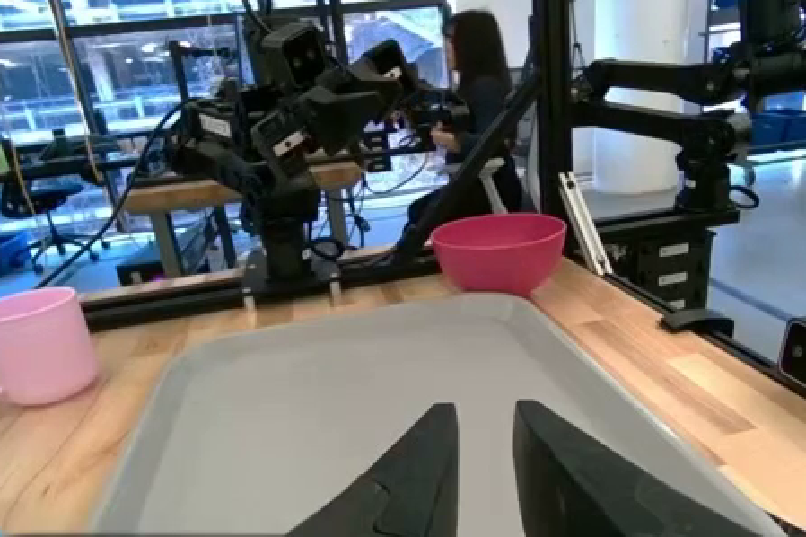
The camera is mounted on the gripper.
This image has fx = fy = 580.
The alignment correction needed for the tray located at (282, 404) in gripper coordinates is 0.14 m to the left and 0.17 m down.
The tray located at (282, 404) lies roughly 0.40 m from the fingertips.
